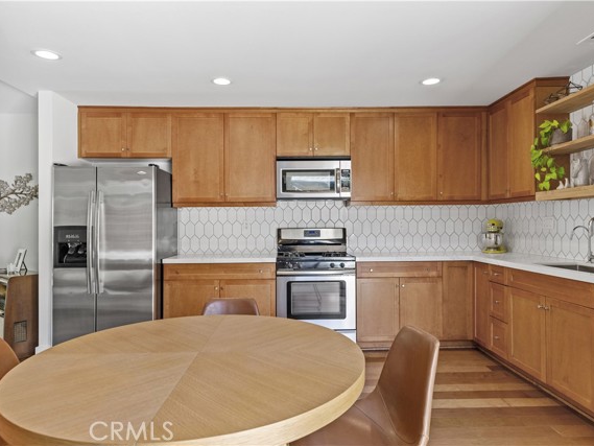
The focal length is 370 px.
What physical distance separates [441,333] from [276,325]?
2507 mm

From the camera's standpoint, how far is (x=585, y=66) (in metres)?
2.82

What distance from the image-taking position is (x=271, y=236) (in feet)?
13.5

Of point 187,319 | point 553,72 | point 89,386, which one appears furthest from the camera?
point 553,72

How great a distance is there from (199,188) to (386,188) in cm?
194

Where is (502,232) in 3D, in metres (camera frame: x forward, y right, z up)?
(3.98, 2.25, -0.10)

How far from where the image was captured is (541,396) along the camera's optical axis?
8.54 feet

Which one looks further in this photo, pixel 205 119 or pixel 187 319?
pixel 205 119

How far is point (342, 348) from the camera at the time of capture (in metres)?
1.36

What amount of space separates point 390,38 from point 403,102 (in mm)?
1416

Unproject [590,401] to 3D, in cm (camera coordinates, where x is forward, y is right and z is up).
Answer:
(213, 172, -104)

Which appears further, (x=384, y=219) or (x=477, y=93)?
(x=384, y=219)

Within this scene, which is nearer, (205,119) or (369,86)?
(369,86)

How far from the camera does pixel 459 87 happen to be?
3227 millimetres

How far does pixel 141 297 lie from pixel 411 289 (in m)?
2.52

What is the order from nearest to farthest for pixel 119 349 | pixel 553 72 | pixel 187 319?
pixel 119 349
pixel 187 319
pixel 553 72

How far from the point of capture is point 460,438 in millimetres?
2094

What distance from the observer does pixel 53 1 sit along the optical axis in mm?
1968

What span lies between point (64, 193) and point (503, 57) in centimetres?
371

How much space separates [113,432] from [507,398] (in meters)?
2.71

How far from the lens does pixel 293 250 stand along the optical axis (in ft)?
13.3

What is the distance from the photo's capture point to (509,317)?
2.96 meters

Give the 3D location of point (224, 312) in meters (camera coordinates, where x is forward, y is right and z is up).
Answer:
(2.17, -0.43, -0.53)
